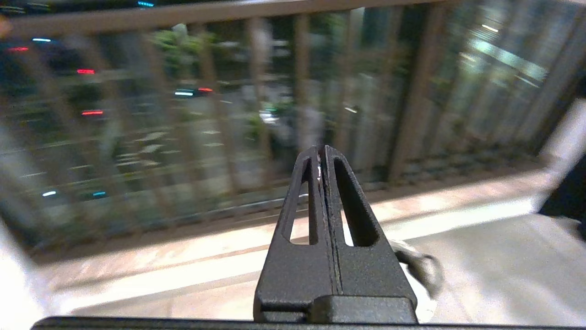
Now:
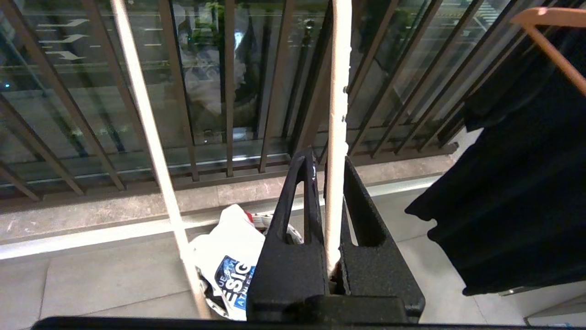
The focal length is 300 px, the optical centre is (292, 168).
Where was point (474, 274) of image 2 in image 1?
out of view
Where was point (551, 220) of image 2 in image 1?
out of view
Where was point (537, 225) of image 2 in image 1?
out of view
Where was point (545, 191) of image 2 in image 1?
out of view
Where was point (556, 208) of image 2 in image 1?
out of view
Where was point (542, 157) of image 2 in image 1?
out of view
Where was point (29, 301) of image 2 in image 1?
out of view
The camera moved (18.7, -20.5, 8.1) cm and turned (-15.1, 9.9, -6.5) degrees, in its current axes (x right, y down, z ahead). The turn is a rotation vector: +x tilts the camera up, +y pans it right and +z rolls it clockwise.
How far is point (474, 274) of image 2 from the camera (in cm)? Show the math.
Match in image 1: out of view, so can't triangulate
Estimated depth ~ 83.2 cm
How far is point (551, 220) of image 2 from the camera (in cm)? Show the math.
Match in image 1: out of view, so can't triangulate
Estimated depth ~ 62.3 cm
